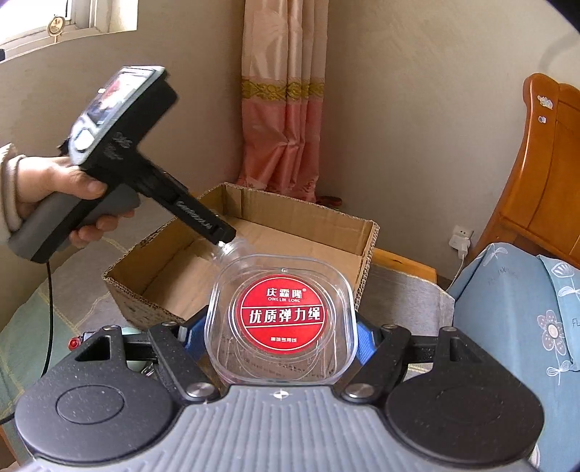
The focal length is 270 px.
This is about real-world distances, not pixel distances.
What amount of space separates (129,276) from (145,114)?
0.210 metres

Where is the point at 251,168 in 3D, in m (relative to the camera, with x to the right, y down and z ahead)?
(-0.093, -0.258, 0.838)

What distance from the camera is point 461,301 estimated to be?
778 millimetres

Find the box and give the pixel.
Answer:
(366, 240)

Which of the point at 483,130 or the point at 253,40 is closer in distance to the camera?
the point at 253,40

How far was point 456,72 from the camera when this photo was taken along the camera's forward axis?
61.3 centimetres

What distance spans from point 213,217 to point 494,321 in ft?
2.330

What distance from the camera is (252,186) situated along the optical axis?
0.810m

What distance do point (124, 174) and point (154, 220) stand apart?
32.4 centimetres

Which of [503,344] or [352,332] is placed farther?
[503,344]

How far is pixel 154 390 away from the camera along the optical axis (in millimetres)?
53

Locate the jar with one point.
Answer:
(227,251)

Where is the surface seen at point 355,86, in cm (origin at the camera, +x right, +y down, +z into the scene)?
(26.9, -58.0, 81.8)

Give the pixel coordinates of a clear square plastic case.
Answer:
(281, 316)

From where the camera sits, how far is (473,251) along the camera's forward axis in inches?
33.58

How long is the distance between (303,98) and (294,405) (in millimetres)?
759

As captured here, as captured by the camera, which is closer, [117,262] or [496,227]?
[117,262]

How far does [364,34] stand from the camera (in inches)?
26.91

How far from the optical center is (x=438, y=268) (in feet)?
3.493

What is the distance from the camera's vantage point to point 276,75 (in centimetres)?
59.7
